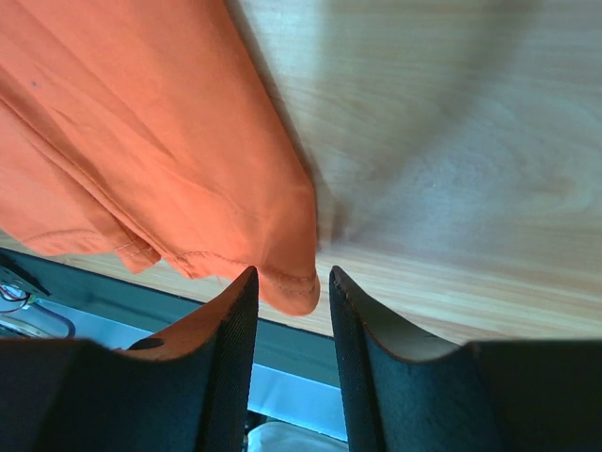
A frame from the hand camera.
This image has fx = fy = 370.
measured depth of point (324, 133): 11cm
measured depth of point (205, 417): 6cm
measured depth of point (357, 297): 11cm
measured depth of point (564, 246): 11cm
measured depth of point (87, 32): 10cm
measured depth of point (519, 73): 8cm
